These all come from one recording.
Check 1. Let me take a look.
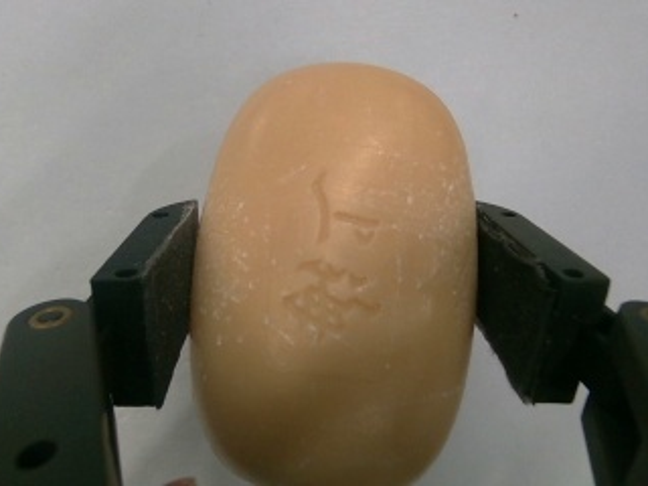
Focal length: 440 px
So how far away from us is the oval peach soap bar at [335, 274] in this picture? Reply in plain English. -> Around 0.073 m.
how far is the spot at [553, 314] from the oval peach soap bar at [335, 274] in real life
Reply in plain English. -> roughly 0.036 m
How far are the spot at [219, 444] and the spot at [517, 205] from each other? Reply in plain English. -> ~0.116 m
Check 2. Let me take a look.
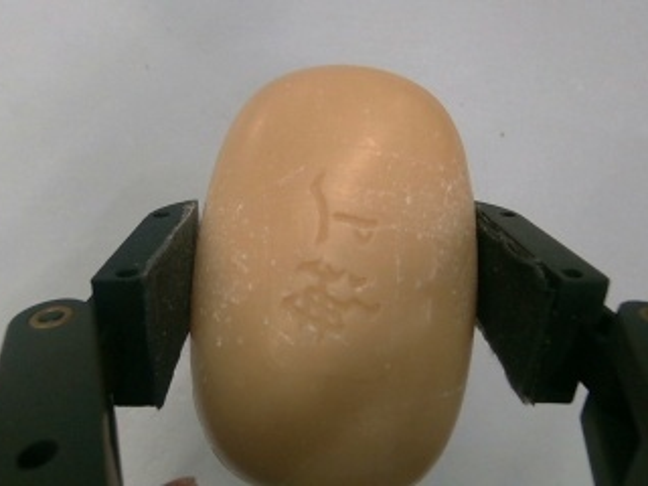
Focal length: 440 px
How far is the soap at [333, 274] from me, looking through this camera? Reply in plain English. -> I'd estimate 0.074 m.
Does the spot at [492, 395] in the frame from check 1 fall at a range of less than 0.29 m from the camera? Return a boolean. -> True
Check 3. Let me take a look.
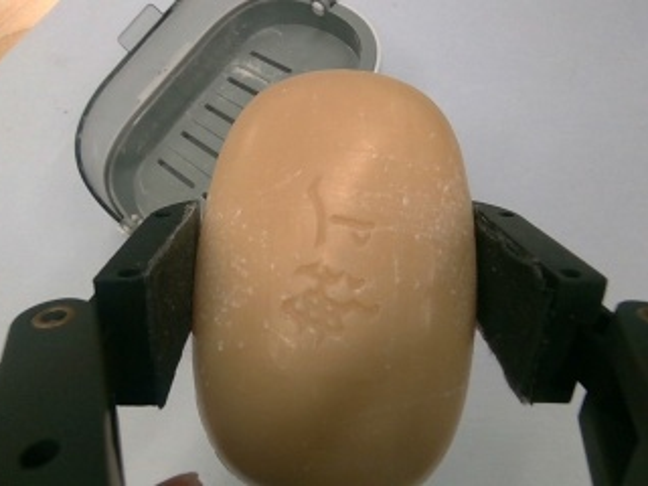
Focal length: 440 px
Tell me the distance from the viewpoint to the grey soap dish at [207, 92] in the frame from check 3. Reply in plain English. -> I'd say 0.195 m.
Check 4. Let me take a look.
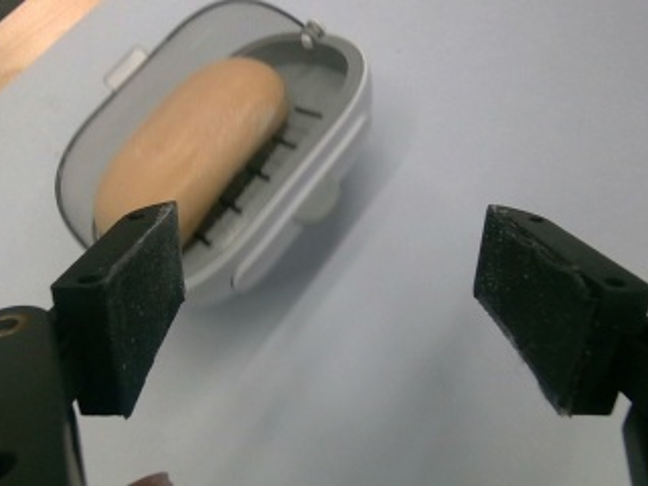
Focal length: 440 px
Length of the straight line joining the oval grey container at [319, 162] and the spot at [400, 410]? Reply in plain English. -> Roughly 0.107 m.
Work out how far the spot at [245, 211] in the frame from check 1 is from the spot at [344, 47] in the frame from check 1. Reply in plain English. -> I get 0.095 m.
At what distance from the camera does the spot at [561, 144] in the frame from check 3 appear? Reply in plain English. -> Its depth is about 0.215 m.
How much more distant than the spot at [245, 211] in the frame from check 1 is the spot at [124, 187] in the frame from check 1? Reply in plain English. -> It's 0.057 m farther away.
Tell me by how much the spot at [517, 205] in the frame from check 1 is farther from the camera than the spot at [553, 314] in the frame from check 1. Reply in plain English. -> Estimated 0.073 m.
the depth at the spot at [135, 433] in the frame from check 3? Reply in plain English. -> Roughly 0.196 m from the viewpoint.
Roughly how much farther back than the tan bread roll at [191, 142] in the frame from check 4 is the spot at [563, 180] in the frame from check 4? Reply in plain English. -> Approximately 0.051 m.
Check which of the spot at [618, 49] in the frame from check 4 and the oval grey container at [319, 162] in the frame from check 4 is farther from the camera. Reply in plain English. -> Probably the spot at [618, 49] in the frame from check 4.
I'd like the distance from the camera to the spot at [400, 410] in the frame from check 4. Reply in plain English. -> That's 0.184 m.
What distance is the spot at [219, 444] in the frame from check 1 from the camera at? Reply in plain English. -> Roughly 0.080 m.
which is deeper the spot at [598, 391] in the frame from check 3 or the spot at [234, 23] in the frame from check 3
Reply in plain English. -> The spot at [234, 23] in the frame from check 3 lies farther out.
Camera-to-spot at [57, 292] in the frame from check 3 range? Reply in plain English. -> 0.209 m or so.
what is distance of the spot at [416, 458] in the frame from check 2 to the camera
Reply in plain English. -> The spot at [416, 458] in the frame from check 2 sits about 0.081 m away.
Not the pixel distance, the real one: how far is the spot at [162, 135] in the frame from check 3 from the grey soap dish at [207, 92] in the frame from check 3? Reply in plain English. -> Estimated: 0.028 m.
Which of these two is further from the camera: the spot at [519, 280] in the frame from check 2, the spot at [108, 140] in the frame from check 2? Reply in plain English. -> the spot at [108, 140] in the frame from check 2
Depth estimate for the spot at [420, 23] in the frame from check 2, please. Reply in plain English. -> Estimated at 0.186 m.
